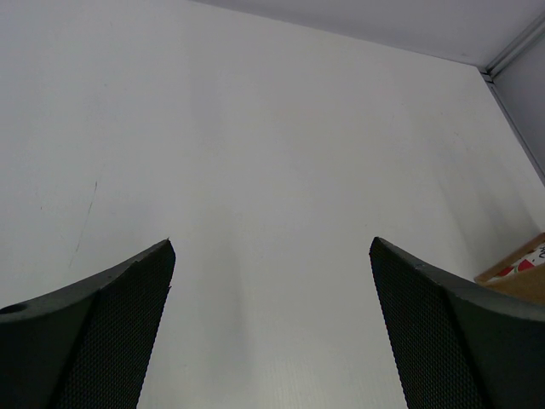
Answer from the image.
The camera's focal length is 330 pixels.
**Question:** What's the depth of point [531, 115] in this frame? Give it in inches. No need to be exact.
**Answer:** 30 inches

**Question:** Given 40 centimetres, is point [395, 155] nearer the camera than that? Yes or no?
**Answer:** no

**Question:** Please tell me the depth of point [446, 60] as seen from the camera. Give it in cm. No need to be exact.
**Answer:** 75 centimetres

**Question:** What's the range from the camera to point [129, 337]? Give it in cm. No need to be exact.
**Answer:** 10 centimetres

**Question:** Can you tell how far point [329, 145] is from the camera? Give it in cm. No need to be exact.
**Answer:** 50 centimetres

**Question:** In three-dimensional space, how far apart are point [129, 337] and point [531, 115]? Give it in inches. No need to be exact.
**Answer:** 37 inches

